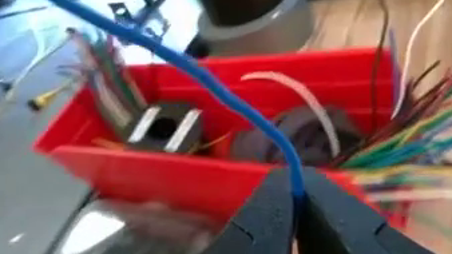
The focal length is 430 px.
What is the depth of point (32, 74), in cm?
298.9
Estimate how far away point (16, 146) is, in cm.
232.3
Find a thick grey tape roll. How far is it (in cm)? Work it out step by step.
Pixel: (277, 32)
Endpoints: (210, 50), (308, 2)
Size in pixels = sqrt((308 - 210)**2 + (50 - 2)**2) = 109 px
True size ~ 12.5 cm
Distance = focal length * true size / size in pixels = 430 * 12.5 / 109 = 49.3 cm
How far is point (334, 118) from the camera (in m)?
0.30
